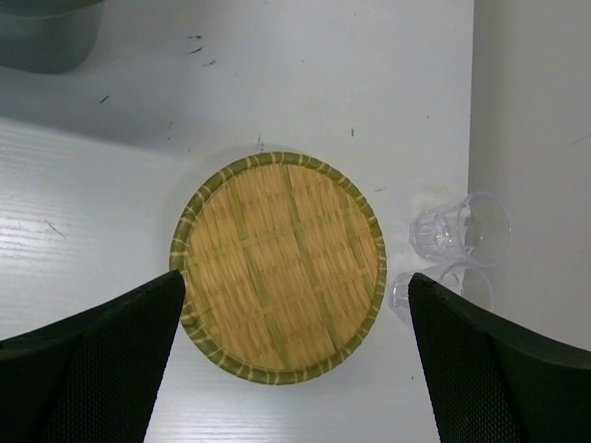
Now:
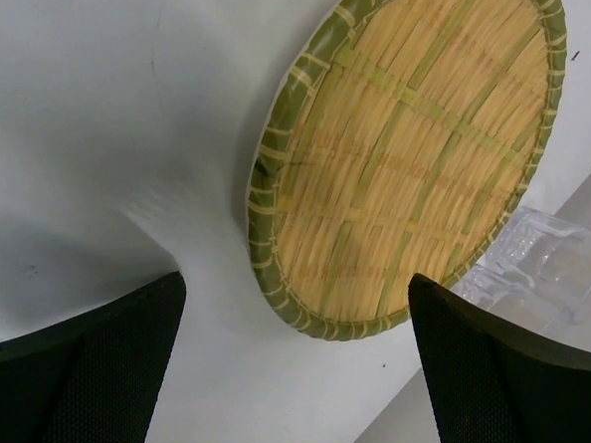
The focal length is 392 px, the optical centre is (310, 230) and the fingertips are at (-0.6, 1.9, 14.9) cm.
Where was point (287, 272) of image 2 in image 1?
[244, 358]
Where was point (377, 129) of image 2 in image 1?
[243, 266]
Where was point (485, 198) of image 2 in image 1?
[355, 241]
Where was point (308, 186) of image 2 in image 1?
[224, 315]
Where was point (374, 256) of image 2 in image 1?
[305, 319]
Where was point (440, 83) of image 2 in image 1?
[259, 224]
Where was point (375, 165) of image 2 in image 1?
[259, 280]
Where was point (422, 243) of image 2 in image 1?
[336, 291]
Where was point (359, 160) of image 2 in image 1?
[246, 285]
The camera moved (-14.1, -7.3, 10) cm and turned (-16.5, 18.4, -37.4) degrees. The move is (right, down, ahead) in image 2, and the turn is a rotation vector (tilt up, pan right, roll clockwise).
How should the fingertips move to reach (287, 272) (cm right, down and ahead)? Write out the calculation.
Match in image 1: (244, 358)
Lens distortion: small
With the camera's turn undone = (244, 358) rotated by (16.5, -18.4, 37.4) degrees = (78, 142)
Parallax in x = 78 - 287 = -209 px
Pixels from centre = 78 - 310 = -232 px
Depth = (focal length * move right - pixels from centre * move ahead) / parallax = (392 * (-14.1) - (-232) * 10) / (-209) = (-5527.2 - (-2320)) / (-209) = -3207.2 / (-209) = 15.3 cm
Right of the camera = (x - centre x) * depth / focal length = (287 - 310) * 15.3 / 392 = -0.9 cm
Down from the camera = (y - centre y) * depth / focal length = (272 - 230) * 15.3 / 392 = 1.6 cm
Offset = (right, down, depth) - fingertips = (-0.9, 1.6, 15.3) - (-0.6, 1.9, 14.9) = (-0.3, -0.3, 0.4) cm
Is that point where the fingertips would close? maybe
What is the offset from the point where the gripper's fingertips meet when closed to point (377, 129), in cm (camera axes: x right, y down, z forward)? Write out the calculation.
Match in image 1: (243, 266)
Lens distortion: small
With the camera's turn undone = (243, 266) rotated by (16.5, -18.4, 37.4) degrees = (134, 56)
Parallax in x = 134 - 377 = -243 px
Pixels from centre = 134 - 310 = -176 px
Depth = (focal length * move right - pixels from centre * move ahead) / parallax = (392 * (-14.1) - (-176) * 10) / (-243) = (-5527.2 - (-1760)) / (-243) = -3767.2 / (-243) = 15.5 cm
Right of the camera = (x - centre x) * depth / focal length = (377 - 310) * 15.5 / 392 = 2.6 cm
Down from the camera = (y - centre y) * depth / focal length = (129 - 230) * 15.5 / 392 = -4.0 cm
Offset = (right, down, depth) - fingertips = (2.6, -4.0, 15.5) - (-0.6, 1.9, 14.9) = (3.2, -5.9, 0.6) cm
Is that point where the fingertips would close? no
